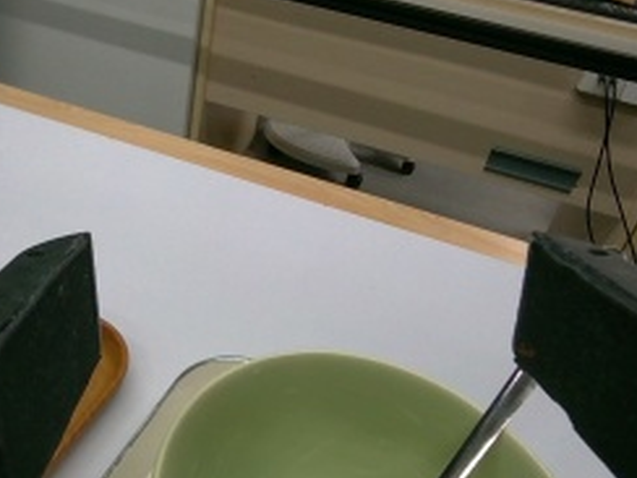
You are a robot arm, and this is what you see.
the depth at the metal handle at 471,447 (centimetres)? The metal handle at 471,447 sits about 18.6 cm away.
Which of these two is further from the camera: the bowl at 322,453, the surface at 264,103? It would be the surface at 264,103.
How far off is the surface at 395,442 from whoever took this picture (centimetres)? Its depth is about 20.8 cm.
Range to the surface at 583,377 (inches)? Roughly 3.4 in from the viewpoint.
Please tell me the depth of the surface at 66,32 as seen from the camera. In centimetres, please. Around 151.5 cm.
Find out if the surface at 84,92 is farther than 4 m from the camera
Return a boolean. False
